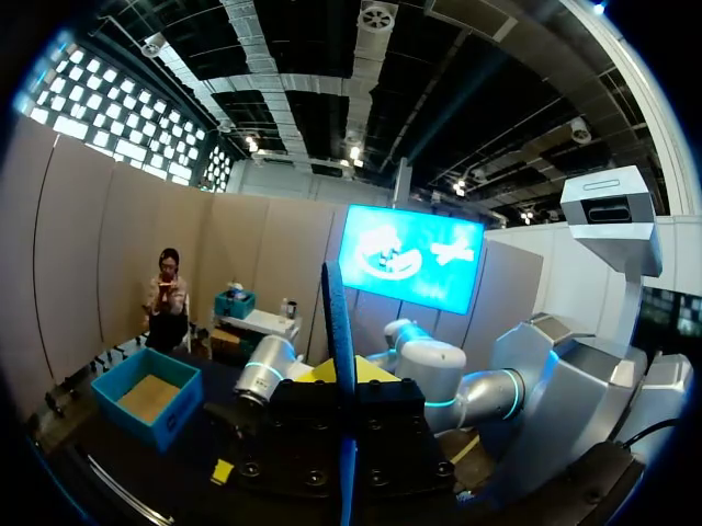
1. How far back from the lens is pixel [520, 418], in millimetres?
315 millimetres
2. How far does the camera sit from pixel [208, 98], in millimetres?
3699 millimetres
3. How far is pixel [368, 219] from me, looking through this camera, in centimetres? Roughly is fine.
174 centimetres
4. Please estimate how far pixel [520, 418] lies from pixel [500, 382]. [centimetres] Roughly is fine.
11 centimetres
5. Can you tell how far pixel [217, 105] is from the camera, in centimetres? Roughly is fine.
411 centimetres
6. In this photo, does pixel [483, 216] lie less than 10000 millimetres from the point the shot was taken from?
yes
